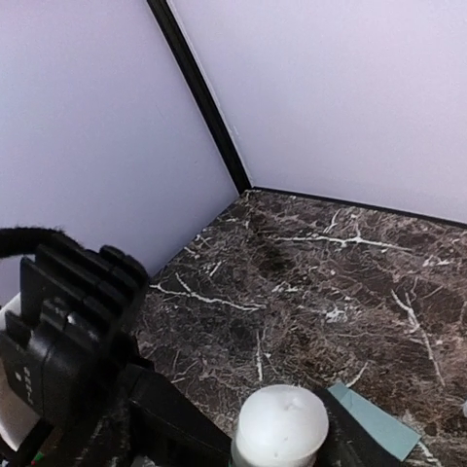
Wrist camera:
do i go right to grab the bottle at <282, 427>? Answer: yes
